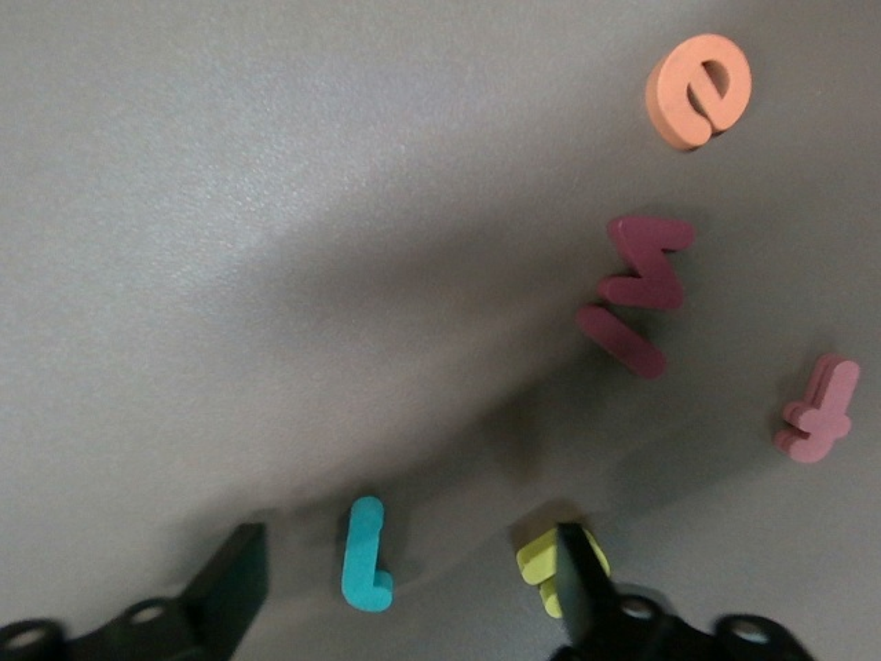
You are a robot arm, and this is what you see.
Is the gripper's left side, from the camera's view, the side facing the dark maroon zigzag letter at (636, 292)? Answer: no
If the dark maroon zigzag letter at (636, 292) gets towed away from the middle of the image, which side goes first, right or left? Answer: right
